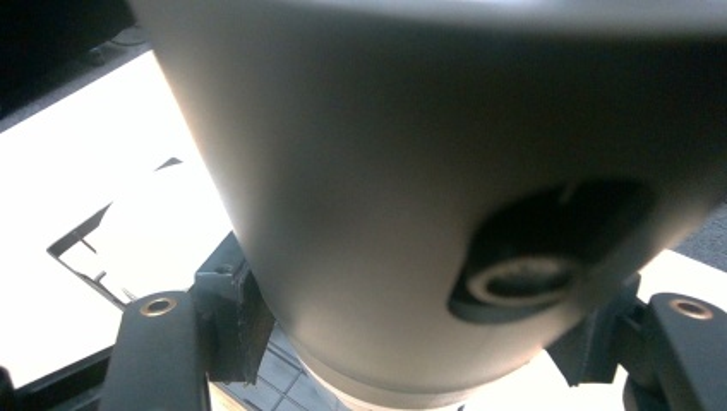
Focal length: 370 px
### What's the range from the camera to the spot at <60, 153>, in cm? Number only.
38.9

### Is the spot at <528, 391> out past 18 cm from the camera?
Yes

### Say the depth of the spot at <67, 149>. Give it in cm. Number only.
39.2

